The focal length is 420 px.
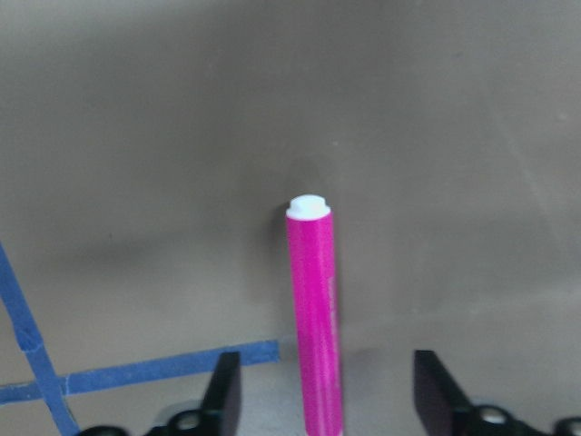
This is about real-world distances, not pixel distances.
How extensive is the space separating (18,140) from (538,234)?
0.651ft

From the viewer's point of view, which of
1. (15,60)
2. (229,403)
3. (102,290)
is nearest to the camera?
(229,403)

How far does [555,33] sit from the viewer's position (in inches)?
5.43

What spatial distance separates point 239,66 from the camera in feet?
0.479

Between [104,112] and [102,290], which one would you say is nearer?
[104,112]

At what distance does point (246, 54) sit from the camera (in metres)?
0.145

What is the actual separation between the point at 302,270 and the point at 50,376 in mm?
127

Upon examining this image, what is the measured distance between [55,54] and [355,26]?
10.5 centimetres

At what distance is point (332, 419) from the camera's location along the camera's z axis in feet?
0.584

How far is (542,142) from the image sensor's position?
0.487ft

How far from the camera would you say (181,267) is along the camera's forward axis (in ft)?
0.555

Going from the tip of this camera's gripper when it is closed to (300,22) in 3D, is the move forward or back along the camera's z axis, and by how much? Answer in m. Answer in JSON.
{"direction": "back", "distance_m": 0.019}

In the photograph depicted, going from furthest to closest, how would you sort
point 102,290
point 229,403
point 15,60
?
1. point 102,290
2. point 15,60
3. point 229,403

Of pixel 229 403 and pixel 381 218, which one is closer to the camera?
pixel 229 403

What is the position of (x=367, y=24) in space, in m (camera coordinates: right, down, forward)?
(0.025, -0.065, 0.140)

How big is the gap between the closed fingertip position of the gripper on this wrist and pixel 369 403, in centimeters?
3.9

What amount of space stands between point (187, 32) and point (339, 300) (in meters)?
0.114

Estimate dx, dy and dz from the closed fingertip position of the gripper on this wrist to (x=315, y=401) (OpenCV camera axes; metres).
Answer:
(-0.003, 0.018, 0.014)

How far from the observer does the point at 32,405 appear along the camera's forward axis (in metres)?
0.192

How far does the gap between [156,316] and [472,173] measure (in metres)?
0.137

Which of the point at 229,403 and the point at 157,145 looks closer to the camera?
the point at 229,403

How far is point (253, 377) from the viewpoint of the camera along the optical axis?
18.2 cm

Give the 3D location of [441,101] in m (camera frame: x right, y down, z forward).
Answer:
(0.052, -0.041, 0.146)

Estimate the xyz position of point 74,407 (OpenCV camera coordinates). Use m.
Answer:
(-0.099, 0.086, 0.191)

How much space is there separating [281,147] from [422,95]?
5.2 centimetres

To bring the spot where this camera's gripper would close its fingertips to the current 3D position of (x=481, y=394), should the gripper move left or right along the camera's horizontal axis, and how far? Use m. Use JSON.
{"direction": "right", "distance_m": 0.044}

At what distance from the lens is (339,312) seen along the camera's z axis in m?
0.172
